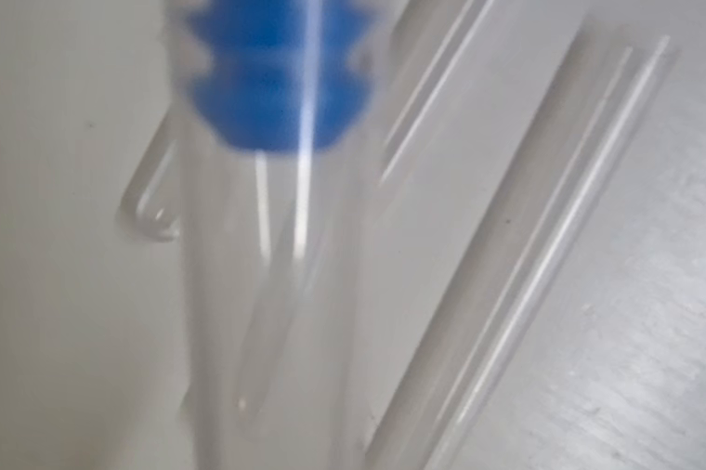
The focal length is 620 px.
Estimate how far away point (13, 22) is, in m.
0.16
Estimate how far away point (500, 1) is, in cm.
15.3
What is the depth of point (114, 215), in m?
0.17
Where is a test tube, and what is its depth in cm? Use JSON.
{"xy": [614, 68], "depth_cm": 15.3}
